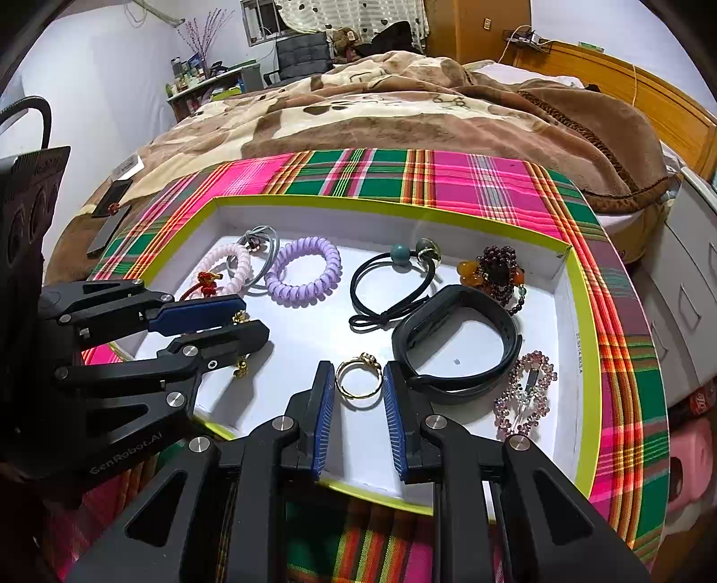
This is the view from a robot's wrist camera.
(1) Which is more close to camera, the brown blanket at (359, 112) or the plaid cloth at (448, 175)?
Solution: The plaid cloth is closest.
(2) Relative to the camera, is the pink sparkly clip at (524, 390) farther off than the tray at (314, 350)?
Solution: No
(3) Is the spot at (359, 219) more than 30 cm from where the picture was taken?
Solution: No
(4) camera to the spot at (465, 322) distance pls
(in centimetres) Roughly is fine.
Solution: About 14 cm.
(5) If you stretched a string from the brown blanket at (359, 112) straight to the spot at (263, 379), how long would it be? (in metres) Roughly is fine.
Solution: roughly 0.65 m
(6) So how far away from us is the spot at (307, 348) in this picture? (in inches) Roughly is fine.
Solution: Estimated at 6 in.
